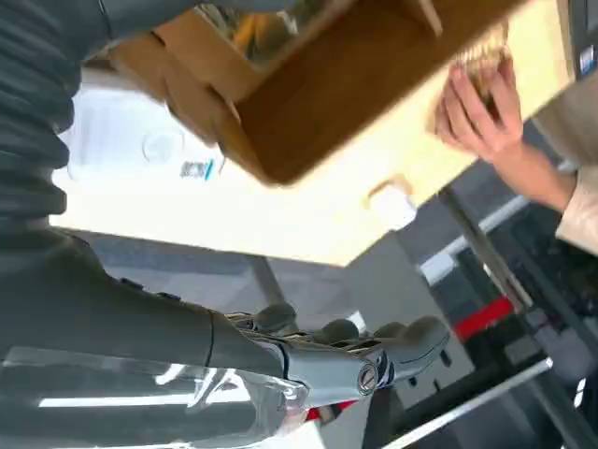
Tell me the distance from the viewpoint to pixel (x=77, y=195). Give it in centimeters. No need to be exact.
34 cm
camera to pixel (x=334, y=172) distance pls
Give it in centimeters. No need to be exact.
47 cm
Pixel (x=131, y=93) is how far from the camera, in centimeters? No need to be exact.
26 cm
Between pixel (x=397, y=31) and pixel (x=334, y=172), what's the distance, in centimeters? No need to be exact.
26 cm
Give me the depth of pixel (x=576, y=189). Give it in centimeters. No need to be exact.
58 cm
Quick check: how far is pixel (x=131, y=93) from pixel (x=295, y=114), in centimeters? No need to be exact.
11 cm
